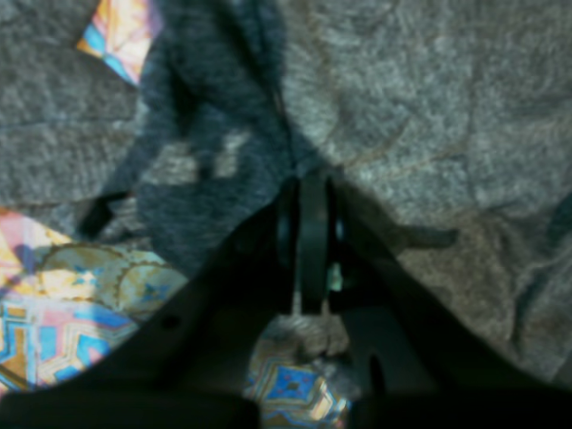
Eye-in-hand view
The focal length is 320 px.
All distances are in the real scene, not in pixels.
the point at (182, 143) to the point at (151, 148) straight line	1.0 cm
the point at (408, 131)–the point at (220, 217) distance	7.6 cm
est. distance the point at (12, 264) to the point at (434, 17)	18.0 cm
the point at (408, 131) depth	11.6 cm
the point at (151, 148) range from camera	11.0 cm
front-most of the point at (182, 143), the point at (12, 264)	the point at (182, 143)
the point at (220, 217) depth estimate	11.9 cm
